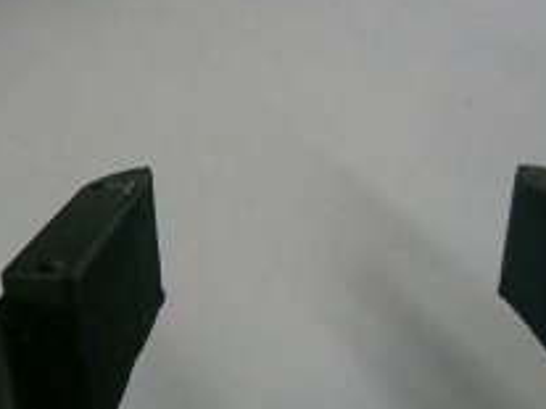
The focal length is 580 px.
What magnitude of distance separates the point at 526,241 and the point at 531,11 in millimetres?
123

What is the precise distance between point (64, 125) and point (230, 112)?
0.07m

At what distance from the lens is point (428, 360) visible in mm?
143

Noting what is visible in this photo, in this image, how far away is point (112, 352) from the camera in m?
0.08

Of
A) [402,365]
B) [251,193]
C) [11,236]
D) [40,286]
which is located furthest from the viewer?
[11,236]

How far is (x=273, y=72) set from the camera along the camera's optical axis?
21.0 centimetres

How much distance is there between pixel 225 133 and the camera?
7.95 inches

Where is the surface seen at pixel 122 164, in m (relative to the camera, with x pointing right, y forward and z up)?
(-0.054, 0.208, 0.014)

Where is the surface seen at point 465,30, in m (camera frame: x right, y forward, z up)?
(0.065, 0.194, 0.059)

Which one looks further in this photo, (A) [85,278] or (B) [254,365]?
(B) [254,365]

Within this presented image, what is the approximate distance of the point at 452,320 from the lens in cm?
14.6

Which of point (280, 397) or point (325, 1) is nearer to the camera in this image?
point (280, 397)

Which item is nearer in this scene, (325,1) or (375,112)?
(375,112)

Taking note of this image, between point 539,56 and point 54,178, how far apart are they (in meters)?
0.17

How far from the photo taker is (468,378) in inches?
5.42

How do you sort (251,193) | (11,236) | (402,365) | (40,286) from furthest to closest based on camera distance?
1. (11,236)
2. (251,193)
3. (402,365)
4. (40,286)

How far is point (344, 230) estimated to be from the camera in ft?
0.55

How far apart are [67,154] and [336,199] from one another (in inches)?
4.24

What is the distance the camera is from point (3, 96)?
249 mm

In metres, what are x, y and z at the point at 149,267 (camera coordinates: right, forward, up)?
(-0.021, 0.099, -0.011)

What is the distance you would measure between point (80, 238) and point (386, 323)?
95mm

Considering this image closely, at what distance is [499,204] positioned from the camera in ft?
0.52
